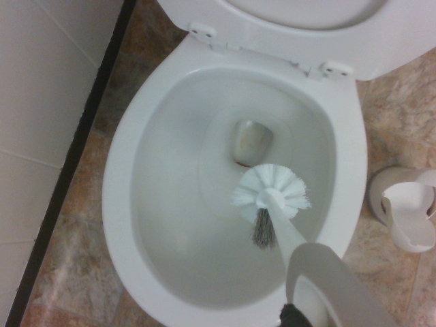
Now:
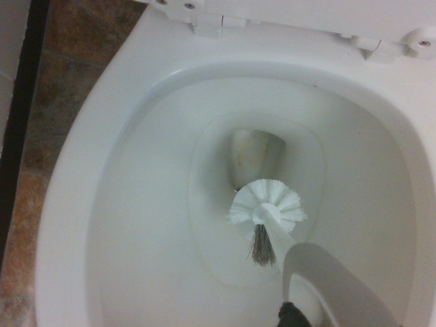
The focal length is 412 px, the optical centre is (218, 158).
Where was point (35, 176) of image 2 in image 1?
[100, 136]
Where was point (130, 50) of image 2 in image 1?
[176, 59]
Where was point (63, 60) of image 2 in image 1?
[132, 60]
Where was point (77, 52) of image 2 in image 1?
[142, 56]
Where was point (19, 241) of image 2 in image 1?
[81, 178]
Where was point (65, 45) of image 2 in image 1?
[135, 50]
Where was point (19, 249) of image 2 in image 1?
[80, 184]
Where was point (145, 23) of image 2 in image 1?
[186, 46]
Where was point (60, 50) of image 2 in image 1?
[131, 53]
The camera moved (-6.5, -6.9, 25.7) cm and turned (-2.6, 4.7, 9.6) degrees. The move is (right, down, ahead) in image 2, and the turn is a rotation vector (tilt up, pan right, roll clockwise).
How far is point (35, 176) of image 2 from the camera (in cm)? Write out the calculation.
Same point in image 1: (100, 136)
Lens distortion: small
Corrected for the turn = (100, 136) rotated by (2.6, -4.7, -9.6) degrees = (59, 140)
Disparity in y = 140 − 176 = -36 px
Pixels from centre = 140 − 158 = -18 px
Depth = (focal length × move down − pixels from centre × move ahead) ÷ disparity = (412 × (-6.9) − (-18) × 25.7) ÷ (-36) = (-2842.8 − (-462.6)) ÷ (-36) = -2380.2 ÷ (-36) = 66.1 cm
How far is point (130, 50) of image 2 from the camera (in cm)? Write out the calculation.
Same point in image 1: (176, 59)
Lens distortion: small
Corrected for the turn = (176, 59) rotated by (2.6, -4.7, -9.6) degrees = (123, 49)
Disparity in x = 123 − 130 = -7 px, too small to triangulate
Estimated depth ≈ 30.1 cm
